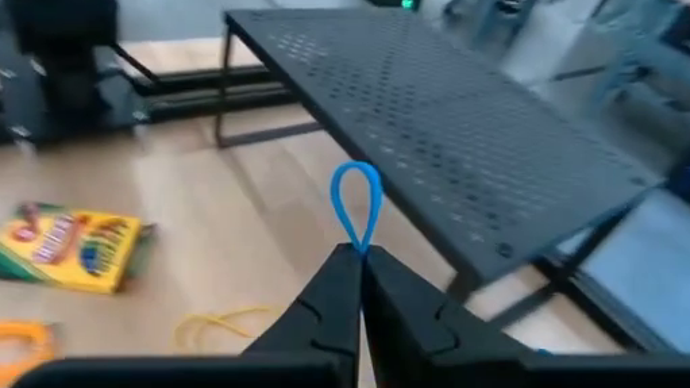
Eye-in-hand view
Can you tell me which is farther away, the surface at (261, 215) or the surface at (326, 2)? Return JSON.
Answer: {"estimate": "surface at (326, 2)"}
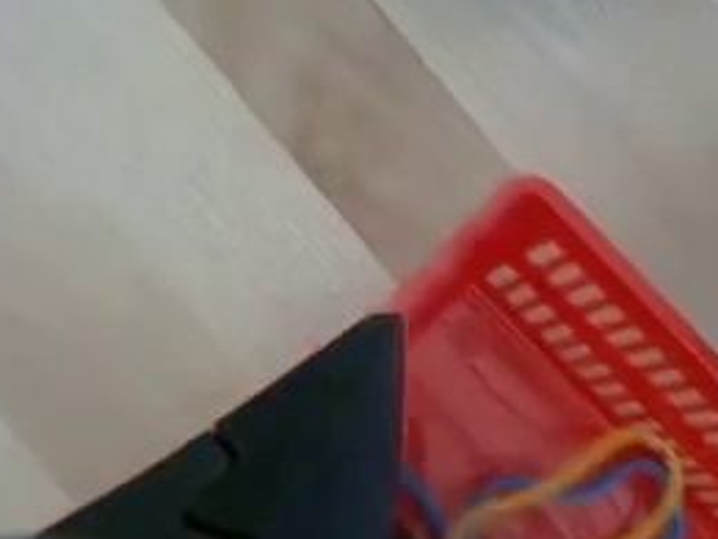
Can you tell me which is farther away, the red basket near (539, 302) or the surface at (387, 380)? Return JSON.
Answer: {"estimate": "red basket near (539, 302)"}
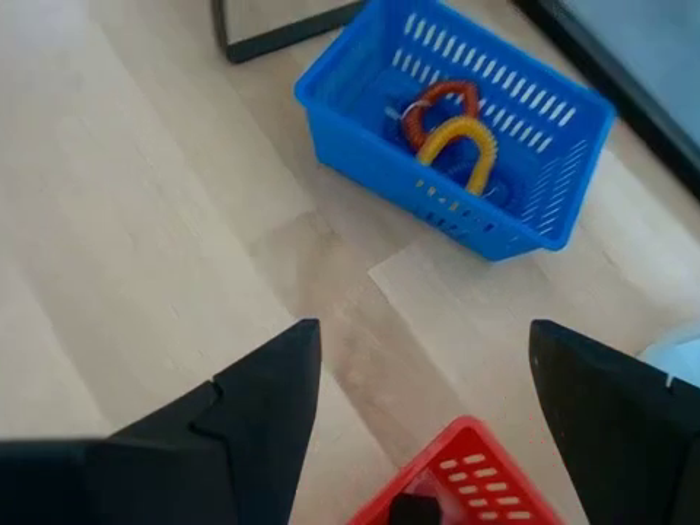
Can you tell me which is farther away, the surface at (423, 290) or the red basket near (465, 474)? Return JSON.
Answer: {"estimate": "surface at (423, 290)"}
